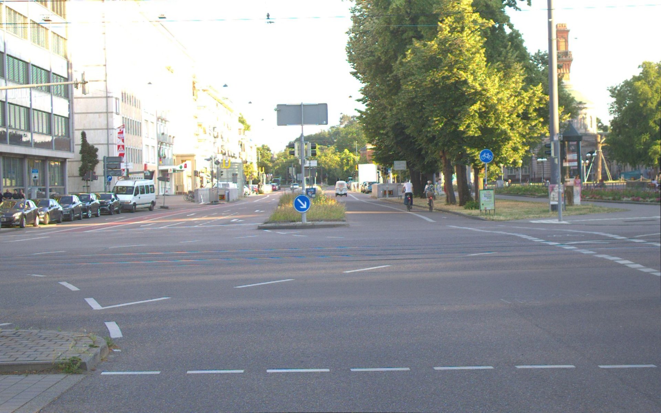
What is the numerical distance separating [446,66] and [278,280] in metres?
42.6

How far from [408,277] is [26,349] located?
909cm

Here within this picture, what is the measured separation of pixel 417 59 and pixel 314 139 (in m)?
19.3

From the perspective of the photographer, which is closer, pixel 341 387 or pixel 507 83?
pixel 341 387

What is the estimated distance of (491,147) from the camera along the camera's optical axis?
6022cm

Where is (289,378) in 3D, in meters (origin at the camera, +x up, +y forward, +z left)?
(-1.43, 9.65, 0.32)

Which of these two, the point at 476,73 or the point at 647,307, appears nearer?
the point at 647,307

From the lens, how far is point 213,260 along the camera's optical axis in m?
23.9

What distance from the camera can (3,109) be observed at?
3050 inches

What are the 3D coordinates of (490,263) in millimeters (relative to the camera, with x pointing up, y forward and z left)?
(-1083, 21124, -2907)

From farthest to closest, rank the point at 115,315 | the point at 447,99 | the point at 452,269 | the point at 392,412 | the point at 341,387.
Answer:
the point at 447,99 → the point at 452,269 → the point at 115,315 → the point at 341,387 → the point at 392,412

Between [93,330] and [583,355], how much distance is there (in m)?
5.35

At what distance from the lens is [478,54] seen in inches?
2278

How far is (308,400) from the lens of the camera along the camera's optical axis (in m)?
8.64

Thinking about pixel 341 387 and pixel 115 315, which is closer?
pixel 341 387

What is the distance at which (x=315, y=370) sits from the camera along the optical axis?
10.2 m

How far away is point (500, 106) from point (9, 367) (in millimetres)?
48981

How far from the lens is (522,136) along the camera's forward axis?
2258 inches

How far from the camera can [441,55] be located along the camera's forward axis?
6144 centimetres

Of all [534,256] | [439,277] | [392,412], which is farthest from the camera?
[534,256]

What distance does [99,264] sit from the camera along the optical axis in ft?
76.1

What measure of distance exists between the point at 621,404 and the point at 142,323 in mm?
6626

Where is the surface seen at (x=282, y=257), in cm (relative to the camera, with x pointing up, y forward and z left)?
(-112, 2405, 93)
